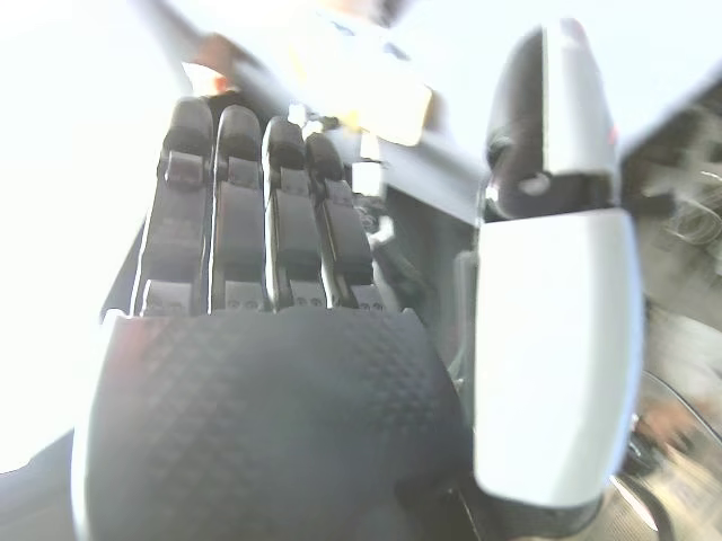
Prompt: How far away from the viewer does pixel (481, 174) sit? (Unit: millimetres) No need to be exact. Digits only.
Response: 540

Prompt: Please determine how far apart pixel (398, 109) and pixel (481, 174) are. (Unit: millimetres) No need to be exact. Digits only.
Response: 164

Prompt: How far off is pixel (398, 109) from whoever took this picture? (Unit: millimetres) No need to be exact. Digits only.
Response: 464

